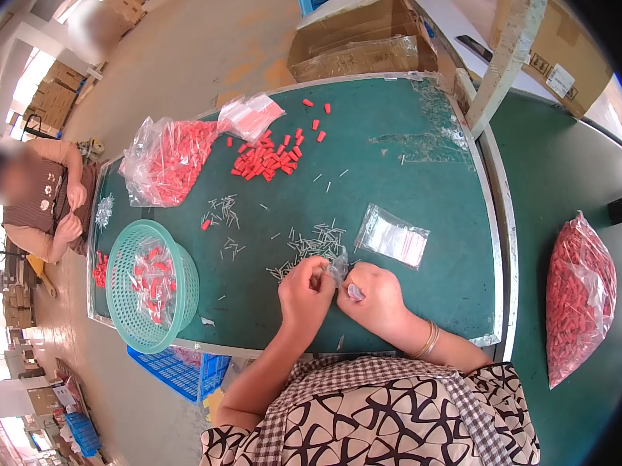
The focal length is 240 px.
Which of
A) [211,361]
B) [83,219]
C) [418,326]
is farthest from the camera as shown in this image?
[211,361]

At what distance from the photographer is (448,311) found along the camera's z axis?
0.345 m

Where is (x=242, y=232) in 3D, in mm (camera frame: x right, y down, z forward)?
(-133, -2, 449)

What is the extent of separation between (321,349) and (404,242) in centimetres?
22.9

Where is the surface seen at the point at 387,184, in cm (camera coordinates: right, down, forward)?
(13.6, -8.6, 40.4)

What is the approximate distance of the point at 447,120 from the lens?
40.2 centimetres

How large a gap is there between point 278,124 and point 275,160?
0.093 m

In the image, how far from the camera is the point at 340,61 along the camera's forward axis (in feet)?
2.587

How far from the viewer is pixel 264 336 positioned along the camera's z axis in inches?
16.05

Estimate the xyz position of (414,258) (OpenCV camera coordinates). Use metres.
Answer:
(0.170, 0.039, 0.365)

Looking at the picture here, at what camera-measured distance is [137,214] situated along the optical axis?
0.535 metres

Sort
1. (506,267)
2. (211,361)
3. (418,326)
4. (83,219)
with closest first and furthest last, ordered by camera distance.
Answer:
1. (418,326)
2. (506,267)
3. (83,219)
4. (211,361)

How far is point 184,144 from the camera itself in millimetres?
481

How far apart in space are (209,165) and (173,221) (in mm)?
162

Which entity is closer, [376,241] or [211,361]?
[376,241]

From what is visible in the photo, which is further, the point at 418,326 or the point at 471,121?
the point at 471,121

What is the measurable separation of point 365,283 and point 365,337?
14.0 centimetres

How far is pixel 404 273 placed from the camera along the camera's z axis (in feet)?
1.221

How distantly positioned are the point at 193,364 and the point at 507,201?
5.331 feet

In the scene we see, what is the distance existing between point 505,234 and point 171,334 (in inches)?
25.14

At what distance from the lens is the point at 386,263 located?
0.382 metres

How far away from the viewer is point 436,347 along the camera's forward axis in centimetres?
28.5
